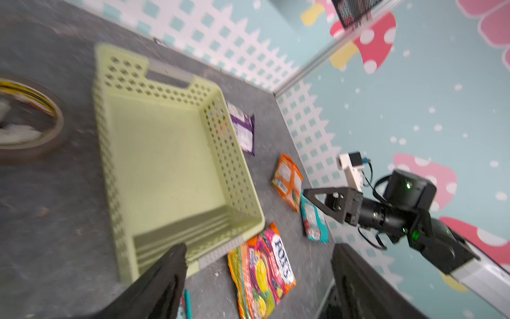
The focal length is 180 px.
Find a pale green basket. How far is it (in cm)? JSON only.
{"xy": [181, 188], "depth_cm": 32.4}
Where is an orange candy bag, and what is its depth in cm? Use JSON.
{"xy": [287, 178], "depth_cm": 58.1}
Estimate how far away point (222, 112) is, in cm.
38.4
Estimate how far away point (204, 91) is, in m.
0.38
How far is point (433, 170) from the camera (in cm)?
57.8
